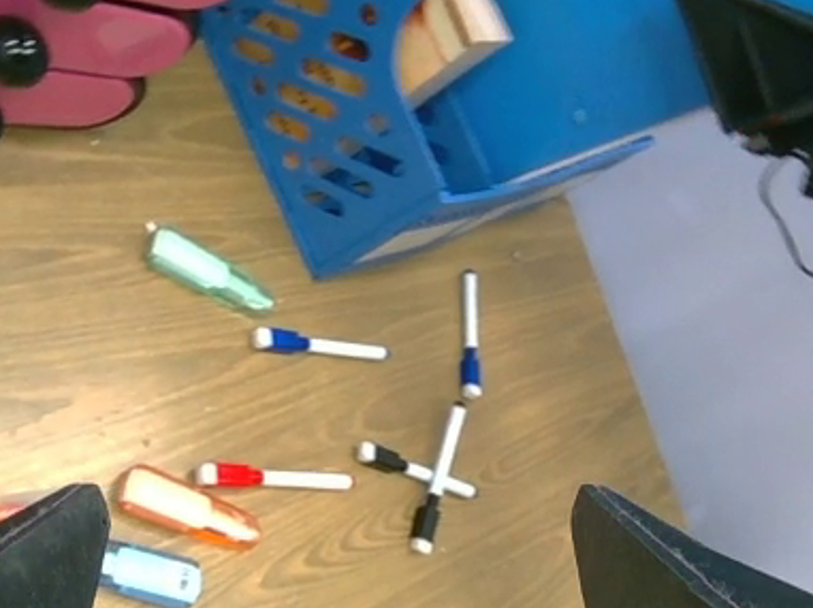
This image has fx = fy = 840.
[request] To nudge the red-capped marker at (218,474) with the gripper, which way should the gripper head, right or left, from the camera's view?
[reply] left
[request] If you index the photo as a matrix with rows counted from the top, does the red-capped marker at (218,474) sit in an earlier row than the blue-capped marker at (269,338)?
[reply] no
